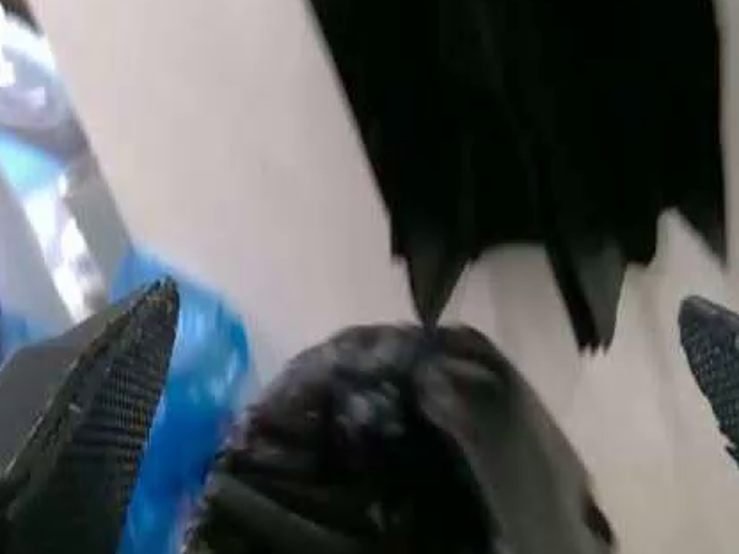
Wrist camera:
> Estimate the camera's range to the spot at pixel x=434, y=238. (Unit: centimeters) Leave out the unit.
49.2
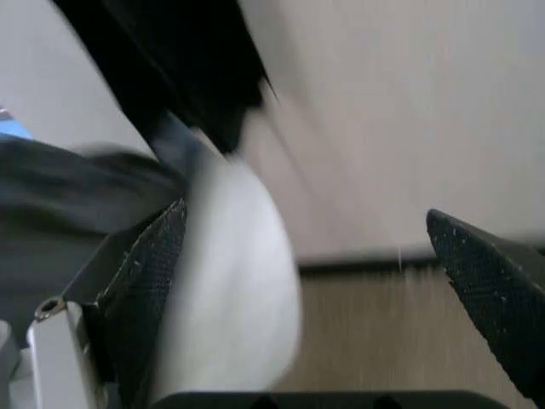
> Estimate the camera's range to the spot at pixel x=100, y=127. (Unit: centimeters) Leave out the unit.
61.4
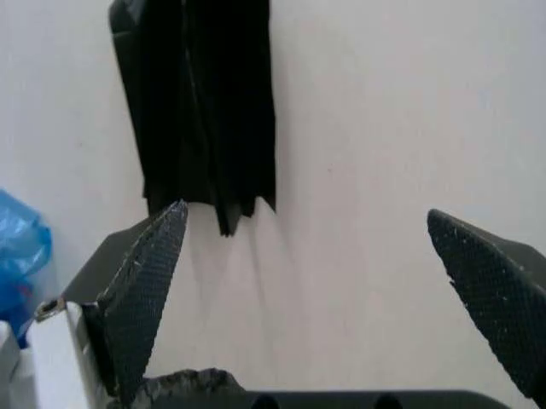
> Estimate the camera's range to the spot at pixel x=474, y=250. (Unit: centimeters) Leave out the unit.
9.4
